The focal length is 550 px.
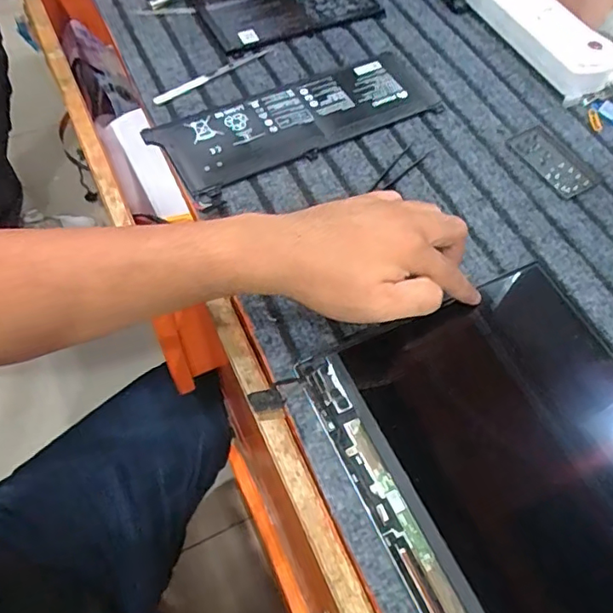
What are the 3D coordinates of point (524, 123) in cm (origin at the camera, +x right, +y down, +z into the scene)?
(20.7, -17.3, 51.8)

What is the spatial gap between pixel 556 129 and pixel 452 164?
11.4cm

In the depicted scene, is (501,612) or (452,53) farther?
(501,612)

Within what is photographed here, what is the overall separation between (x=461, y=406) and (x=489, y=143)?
0.48 meters

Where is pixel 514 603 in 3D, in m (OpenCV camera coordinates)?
(0.324, 0.462, 0.853)

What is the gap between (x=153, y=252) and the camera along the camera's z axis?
32.4 cm

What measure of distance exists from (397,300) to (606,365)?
598mm

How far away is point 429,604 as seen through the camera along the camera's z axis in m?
0.31

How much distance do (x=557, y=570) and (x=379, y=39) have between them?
0.79 metres

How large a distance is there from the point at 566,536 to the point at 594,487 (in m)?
0.09

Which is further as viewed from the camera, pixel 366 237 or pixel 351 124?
pixel 351 124

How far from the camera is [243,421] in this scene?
1.880 feet

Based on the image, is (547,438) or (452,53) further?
(547,438)

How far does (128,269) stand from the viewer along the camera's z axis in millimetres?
324

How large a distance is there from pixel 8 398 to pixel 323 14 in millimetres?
1015

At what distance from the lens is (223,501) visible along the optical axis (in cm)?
107.0

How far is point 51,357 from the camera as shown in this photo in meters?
1.18

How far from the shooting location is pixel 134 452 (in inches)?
22.60

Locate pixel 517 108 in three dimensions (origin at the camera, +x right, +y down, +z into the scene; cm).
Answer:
(20.4, -19.2, 53.0)

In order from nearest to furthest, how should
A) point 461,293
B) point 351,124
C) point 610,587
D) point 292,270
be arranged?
point 292,270
point 461,293
point 351,124
point 610,587

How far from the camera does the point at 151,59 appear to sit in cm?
54.1

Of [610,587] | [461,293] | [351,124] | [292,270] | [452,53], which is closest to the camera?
[292,270]

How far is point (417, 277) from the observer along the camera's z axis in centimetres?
34.1
